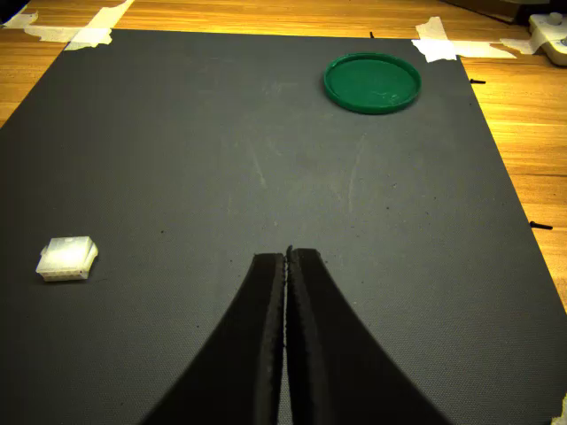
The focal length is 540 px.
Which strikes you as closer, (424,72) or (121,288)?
(121,288)

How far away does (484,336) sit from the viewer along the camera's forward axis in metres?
0.266

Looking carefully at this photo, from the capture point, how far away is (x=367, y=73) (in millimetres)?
402

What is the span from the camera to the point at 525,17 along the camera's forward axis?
44.4cm

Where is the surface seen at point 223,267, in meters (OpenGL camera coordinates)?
(-0.033, -0.031, -0.295)

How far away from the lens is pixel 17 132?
37.0 centimetres

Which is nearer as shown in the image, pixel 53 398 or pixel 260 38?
pixel 53 398

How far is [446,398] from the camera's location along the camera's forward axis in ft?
0.808

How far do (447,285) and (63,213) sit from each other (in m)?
0.224

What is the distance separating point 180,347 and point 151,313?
0.026m

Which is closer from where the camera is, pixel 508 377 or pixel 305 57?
pixel 508 377

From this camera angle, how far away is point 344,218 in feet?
1.037

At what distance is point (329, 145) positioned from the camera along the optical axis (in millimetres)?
356

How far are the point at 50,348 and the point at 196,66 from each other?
0.776 feet

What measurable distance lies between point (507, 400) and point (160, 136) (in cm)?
25.8

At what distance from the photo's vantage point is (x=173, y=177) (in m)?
0.340

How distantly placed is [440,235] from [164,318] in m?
0.159

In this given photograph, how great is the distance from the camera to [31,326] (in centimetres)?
27.5

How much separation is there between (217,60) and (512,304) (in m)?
0.274

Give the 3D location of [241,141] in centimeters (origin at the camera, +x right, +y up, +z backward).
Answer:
(-2.8, 4.8, -36.0)

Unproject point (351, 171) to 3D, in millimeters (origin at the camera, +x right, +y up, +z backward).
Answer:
(43, 26, -340)
